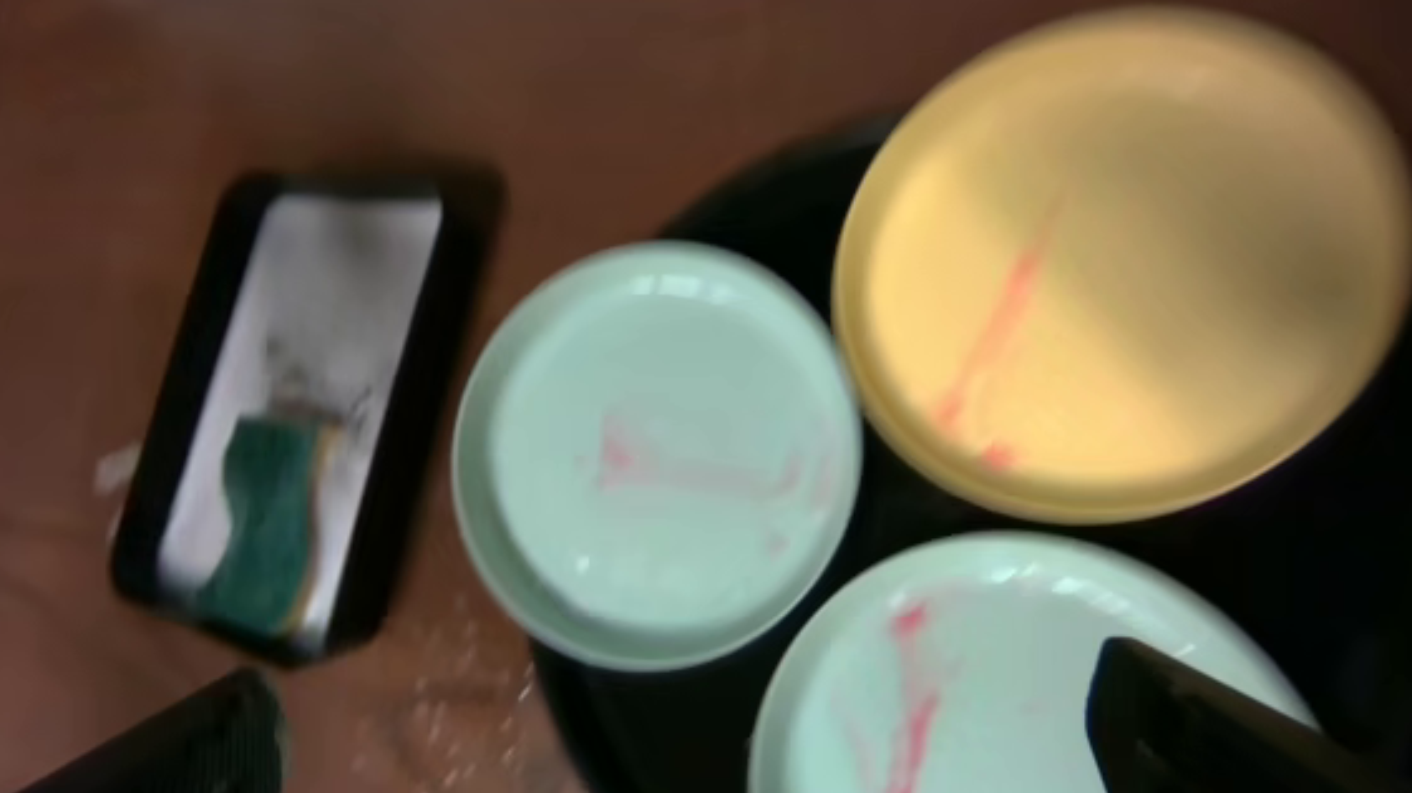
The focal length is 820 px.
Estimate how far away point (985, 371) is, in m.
0.323
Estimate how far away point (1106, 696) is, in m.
0.092
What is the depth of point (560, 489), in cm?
38.5
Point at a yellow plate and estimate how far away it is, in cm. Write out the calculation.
Pixel: (1126, 283)
Endpoints: (1039, 32), (1213, 494)
Size in the image = sqrt((1213 - 1039)^2 + (494 - 32)^2) = 494 px
Actual size: about 17.9 cm
Distance = focal length * actual size / size in the image = 820 * 17.9 / 494 = 29.7 cm
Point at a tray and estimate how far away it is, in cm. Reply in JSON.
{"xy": [1327, 552], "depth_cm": 27.7}
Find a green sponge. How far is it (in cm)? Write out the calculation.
Pixel: (252, 597)
Endpoints: (246, 628), (287, 418)
Size in the image = sqrt((287 - 246)^2 + (628 - 418)^2) = 214 px
Actual size: about 11.9 cm
Distance = focal length * actual size / size in the image = 820 * 11.9 / 214 = 45.6 cm
